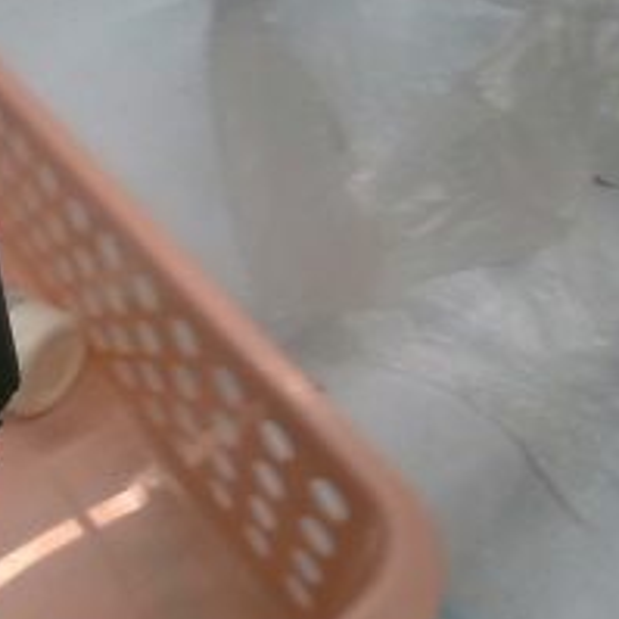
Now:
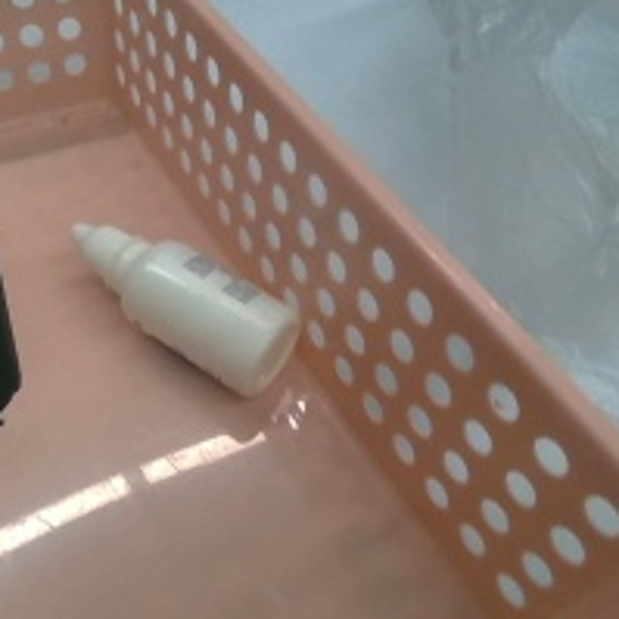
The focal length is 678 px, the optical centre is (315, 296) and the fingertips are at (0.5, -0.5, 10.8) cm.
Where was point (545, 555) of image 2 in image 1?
[307, 548]
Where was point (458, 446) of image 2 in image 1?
[216, 440]
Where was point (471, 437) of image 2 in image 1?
[221, 429]
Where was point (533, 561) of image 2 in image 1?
[301, 556]
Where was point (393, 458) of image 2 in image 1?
[180, 461]
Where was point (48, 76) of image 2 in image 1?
out of view
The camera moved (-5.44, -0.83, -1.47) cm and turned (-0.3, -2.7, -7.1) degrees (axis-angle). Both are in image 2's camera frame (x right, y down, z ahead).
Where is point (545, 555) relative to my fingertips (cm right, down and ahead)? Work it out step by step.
Match in image 1: (307, 548)
Lens distortion: small
With the camera's turn undone = (307, 548) rotated by (0.3, 2.7, 7.1) degrees = (308, 543)
Parallax in x = 308 - 545 = -237 px
Pixels from centre = 308 - 315 = -7 px
Depth = (focal length × move right - pixels from centre × move ahead) / parallax = (678 × (-5.44) - (-7) × (-1.47)) / (-237) = (-3688.32 - 10.29) / (-237) = -3698.61 / (-237) = 15.6 cm
Right of the camera = (x - centre x) × depth / focal length = (545 - 315) × 15.6 / 678 = 5.3 cm
Down from the camera = (y - centre y) × depth / focal length = (555 - 296) × 15.6 / 678 = 6.0 cm
Offset = (right, down, depth) - fingertips = (5.3, 6.0, 15.6) - (0.5, -0.5, 10.8) = (4.8, 6.5, 4.8) cm
Would closing now pinch that exact spot? no
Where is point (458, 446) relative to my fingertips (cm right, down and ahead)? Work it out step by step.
Match in image 1: (216, 440)
Lens distortion: small
With the camera's turn undone = (216, 440) rotated by (0.3, 2.7, 7.1) degrees = (232, 424)
Parallax in x = 232 - 458 = -226 px
Pixels from centre = 232 - 315 = -83 px
Depth = (focal length × move right - pixels from centre × move ahead) / parallax = (678 × (-5.44) - (-83) × (-1.47)) / (-226) = (-3688.32 - 122.01) / (-226) = -3810.33 / (-226) = 16.9 cm
Right of the camera = (x - centre x) × depth / focal length = (458 - 315) × 16.9 / 678 = 3.6 cm
Down from the camera = (y - centre y) × depth / focal length = (446 - 296) × 16.9 / 678 = 3.7 cm
Offset = (right, down, depth) - fingertips = (3.6, 3.7, 16.9) - (0.5, -0.5, 10.8) = (3.1, 4.2, 6.1) cm
Would closing now pinch that exact spot? no
